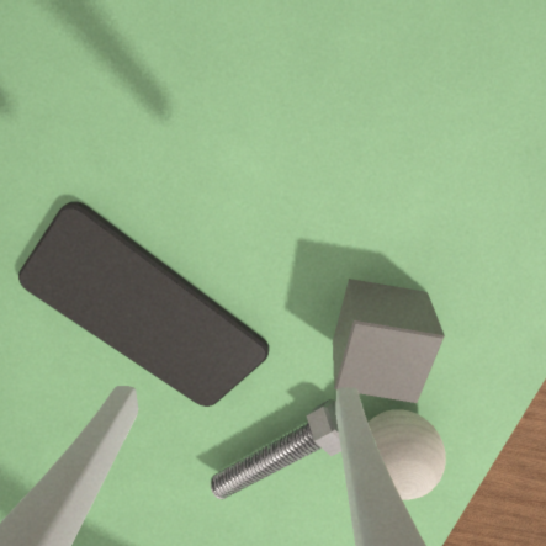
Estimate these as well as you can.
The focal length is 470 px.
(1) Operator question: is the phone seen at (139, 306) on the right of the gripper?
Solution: no
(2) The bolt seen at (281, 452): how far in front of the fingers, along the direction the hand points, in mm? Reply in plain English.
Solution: The approach depth from the fingertips to the bolt seen at (281, 452) is about 131mm.
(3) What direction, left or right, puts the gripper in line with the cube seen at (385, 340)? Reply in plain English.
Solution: With respect to the fingers, the cube seen at (385, 340) is located on the right.
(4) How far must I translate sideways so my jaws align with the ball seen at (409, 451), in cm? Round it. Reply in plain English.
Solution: The left/right gap between the gripper fingers and the ball seen at (409, 451) measures 9cm right.
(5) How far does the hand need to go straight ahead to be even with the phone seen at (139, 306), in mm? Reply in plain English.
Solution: The forward offset of the phone seen at (139, 306) from the gripper's fingertips along the tool axis is 131mm.
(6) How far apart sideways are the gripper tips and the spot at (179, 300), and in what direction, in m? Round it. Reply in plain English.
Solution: For the fingers to line up with the spot at (179, 300), the hand should shift 0.05m left.
